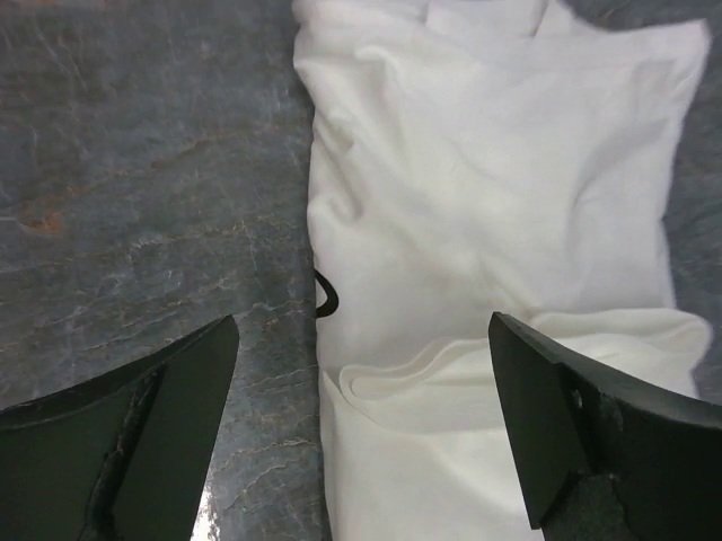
Question: What is the depth value of the spot at [675, 219]?
Answer: approx. 33.7 centimetres

Question: In this image, is the spot at [133, 438] over 20 centimetres away from the camera? Return a boolean.
Answer: false

Question: Depth reading at the spot at [32, 278]?
Answer: approx. 25.0 centimetres

